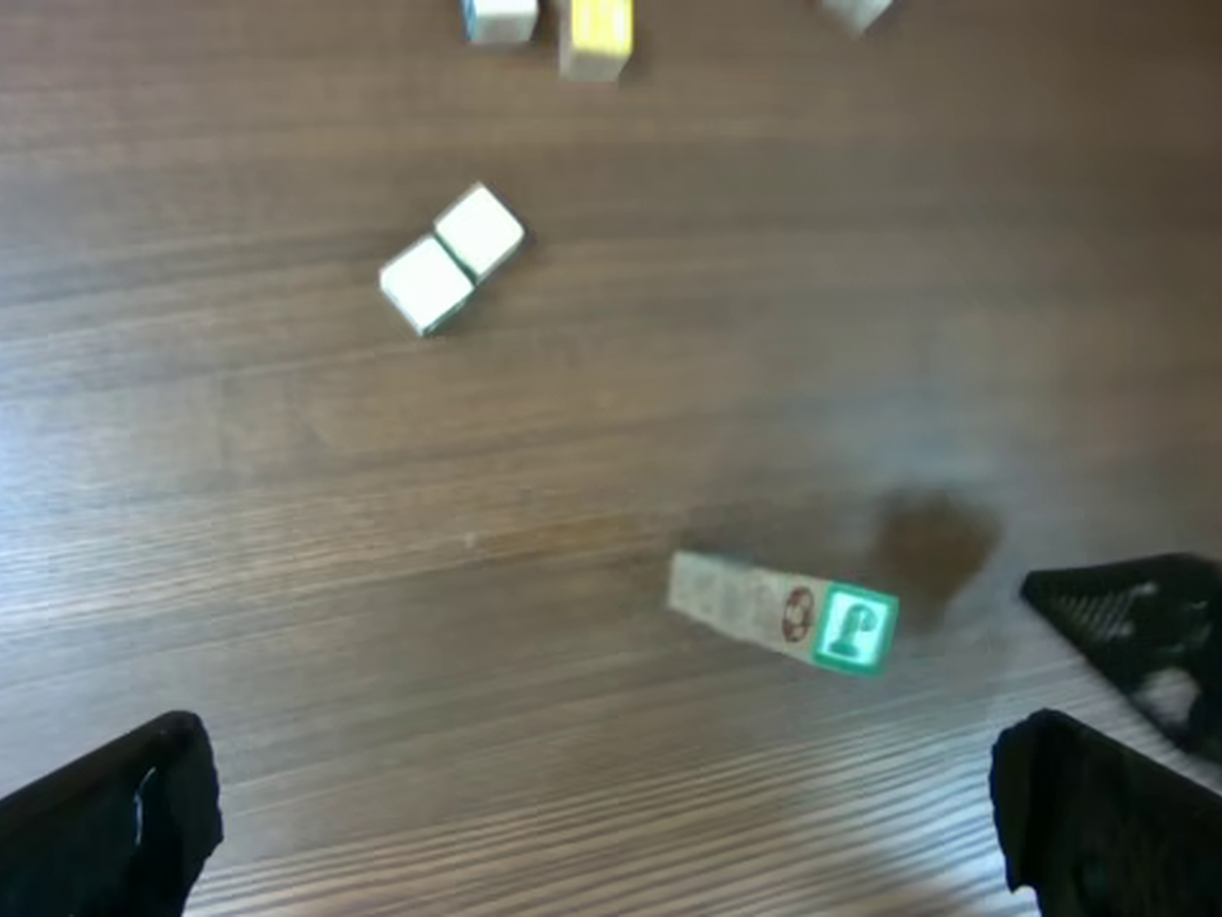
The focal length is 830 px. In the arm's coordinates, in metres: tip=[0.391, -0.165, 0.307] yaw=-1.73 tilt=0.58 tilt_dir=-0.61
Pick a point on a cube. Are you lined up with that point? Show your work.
Cube: at (428, 289)
Where the gripper would land: (434, 566)
Gap right in the image ≈ -0.007 m
Gap up in the image ≈ 0.127 m
Image right, in the arm's axes = (cos(yaw), sin(yaw)) = (cos(-1.73), sin(-1.73)) = (-0.159, -0.987)
Image up, in the arm's axes = (-sin(yaw), cos(yaw)) = (0.987, -0.159)
Move = gap right × image right + gap up × image up = -0.007 × (-0.159, -0.987) + 0.127 × (0.987, -0.159) = (0.126, -0.013) m
Target = tip + move = (0.391, -0.165) + (0.126, -0.013) = (0.517, -0.178) m
Distance to move = √(0.126² + (-0.013)²) = 0.127 m
Lined up (within 0.02 m)? 0.127 ≥ 0.02, so no
